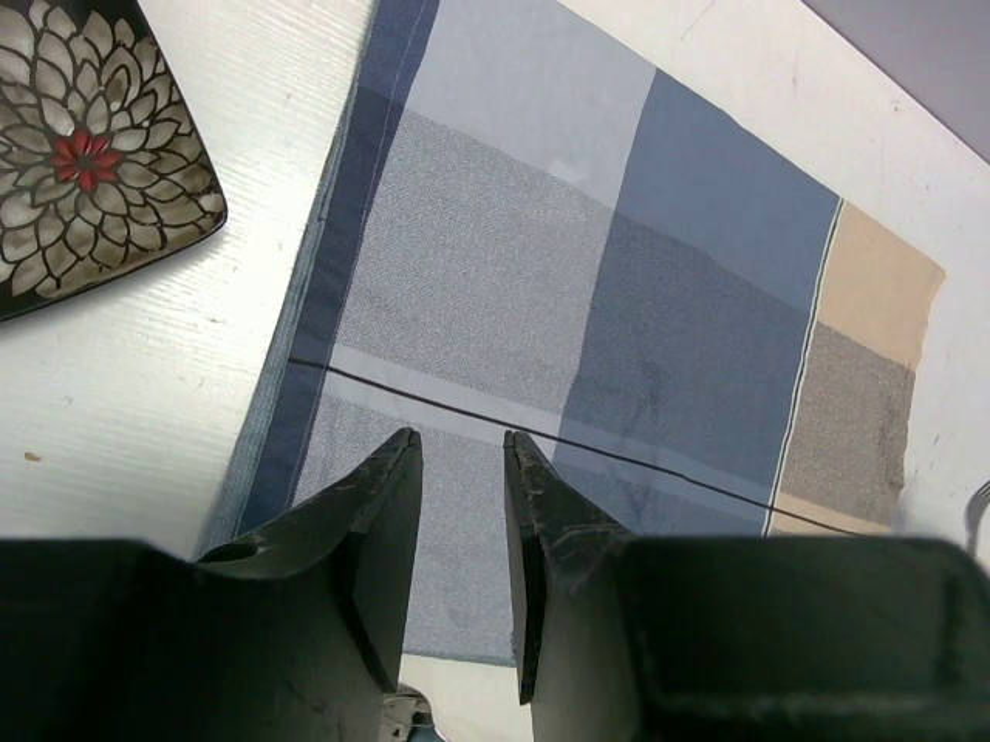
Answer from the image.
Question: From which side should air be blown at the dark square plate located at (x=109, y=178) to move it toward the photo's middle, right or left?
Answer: Left.

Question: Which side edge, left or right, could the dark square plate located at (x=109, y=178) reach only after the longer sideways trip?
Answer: Right.

